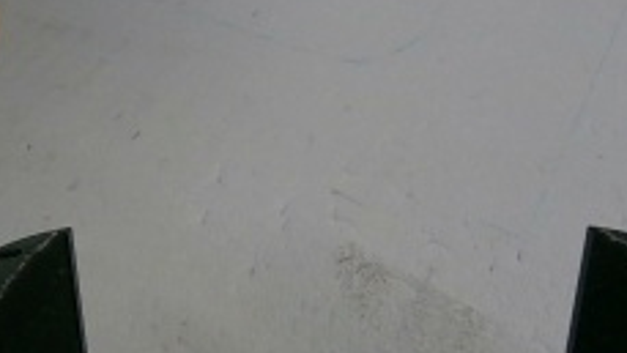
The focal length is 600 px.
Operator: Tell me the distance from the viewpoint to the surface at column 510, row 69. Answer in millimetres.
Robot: about 257 millimetres
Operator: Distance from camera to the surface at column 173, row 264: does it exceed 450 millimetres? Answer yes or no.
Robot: no
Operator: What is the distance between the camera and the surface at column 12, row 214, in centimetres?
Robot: about 21 centimetres
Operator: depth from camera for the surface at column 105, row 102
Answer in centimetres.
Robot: about 25 centimetres
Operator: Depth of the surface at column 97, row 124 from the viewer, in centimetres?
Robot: about 24 centimetres
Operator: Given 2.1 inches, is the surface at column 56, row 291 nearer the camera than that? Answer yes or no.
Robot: no
